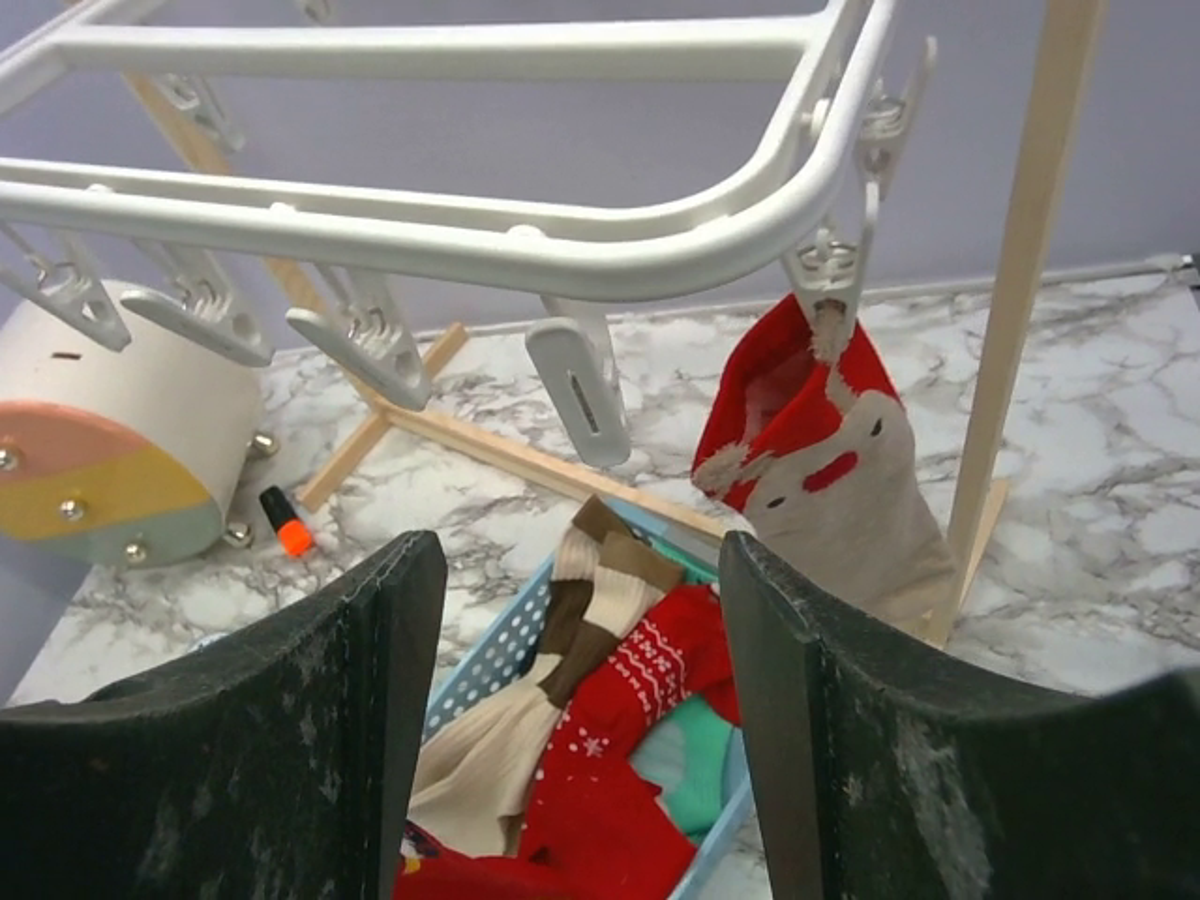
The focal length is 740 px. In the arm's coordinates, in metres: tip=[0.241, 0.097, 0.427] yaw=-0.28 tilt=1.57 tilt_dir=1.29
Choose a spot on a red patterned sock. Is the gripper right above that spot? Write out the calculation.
Red patterned sock: pixel (627, 698)
Going straight down, the gripper lands: below the image
Offset right in the image ≈ -0.078 m
Offset up in the image ≈ 0.112 m
Image right, in the arm's axes = (cos(yaw), sin(yaw)) = (cos(-0.28), sin(-0.28)) = (0.961, -0.276)
Image up, in the arm's axes = (-sin(yaw), cos(yaw)) = (0.276, 0.961)
Move = offset right × image right + offset up × image up = -0.078 × (0.961, -0.276) + 0.112 × (0.276, 0.961) = (-0.044, 0.129) m
Target = tip + move = (0.241, 0.097) + (-0.044, 0.129) = (0.197, 0.226) m
Length of the move = √((-0.044)² + 0.129²) = 0.136 m
Lined up (within 0.02 m)? 0.136 ≥ 0.02, so no
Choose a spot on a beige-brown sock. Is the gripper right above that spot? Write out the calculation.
Beige-brown sock: pixel (561, 651)
Going straight down, the gripper lands: below the image
Offset right in the image ≈ -0.133 m
Offset up in the image ≈ 0.161 m
Image right, in the arm's axes = (cos(yaw), sin(yaw)) = (cos(-0.28), sin(-0.28)) = (0.961, -0.276)
Image up, in the arm's axes = (-sin(yaw), cos(yaw)) = (0.276, 0.961)
Move = offset right × image right + offset up × image up = -0.133 × (0.961, -0.276) + 0.161 × (0.276, 0.961) = (-0.083, 0.191) m
Target = tip + move = (0.241, 0.097) + (-0.083, 0.191) = (0.158, 0.288) m
Length of the move = √((-0.083)² + 0.191²) = 0.208 m
Lined up (within 0.02 m)? 0.208 ≥ 0.02, so no
